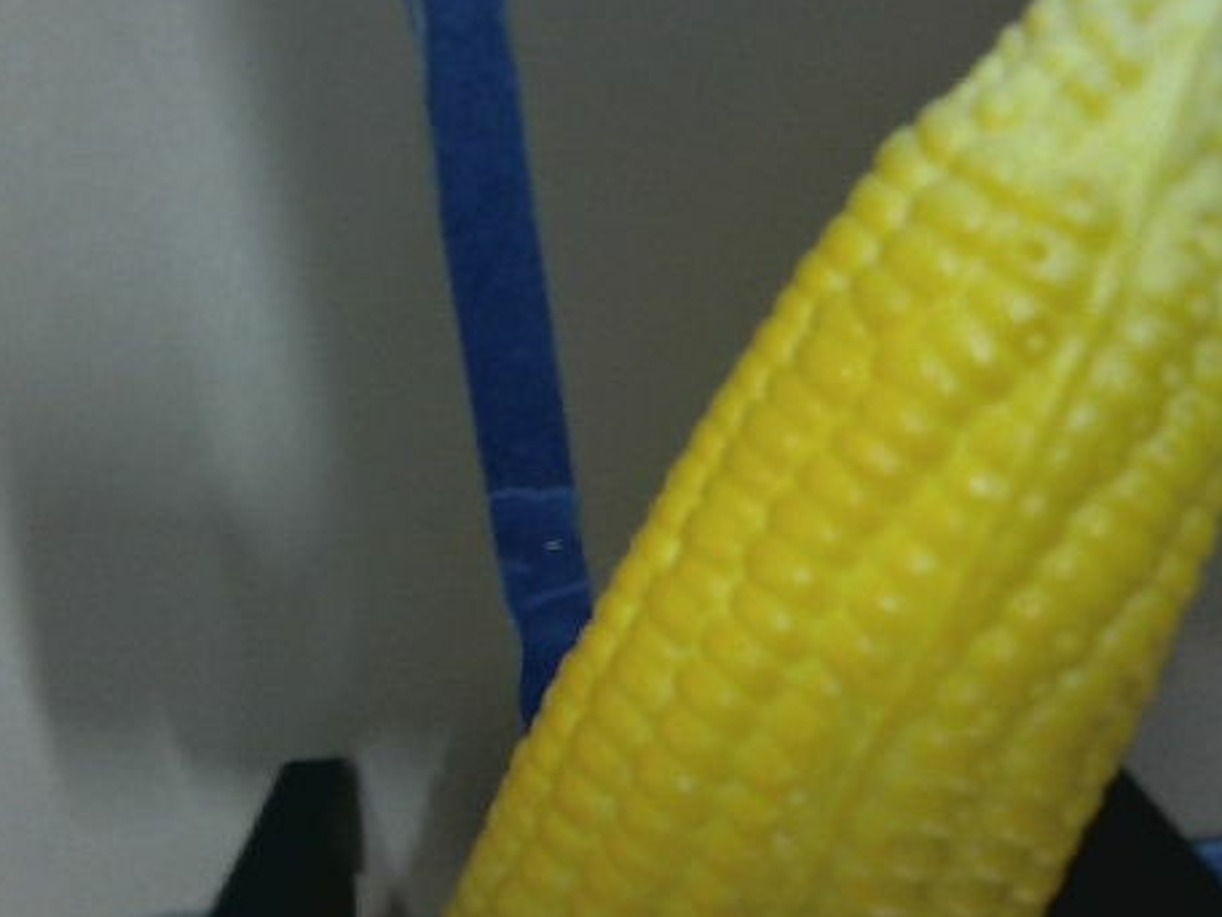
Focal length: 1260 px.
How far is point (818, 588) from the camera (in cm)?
10.5
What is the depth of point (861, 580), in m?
0.104
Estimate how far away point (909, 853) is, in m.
0.108
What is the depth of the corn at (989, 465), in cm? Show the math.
True size ~ 4.3 cm
Opposite edges: (750, 347), (1202, 570)
Size in pixels = sqrt((1202 - 750)**2 + (570 - 347)**2) = 504 px
Distance from the camera = focal length * true size / size in pixels = 1260 * 4.3 / 504 = 10.8 cm
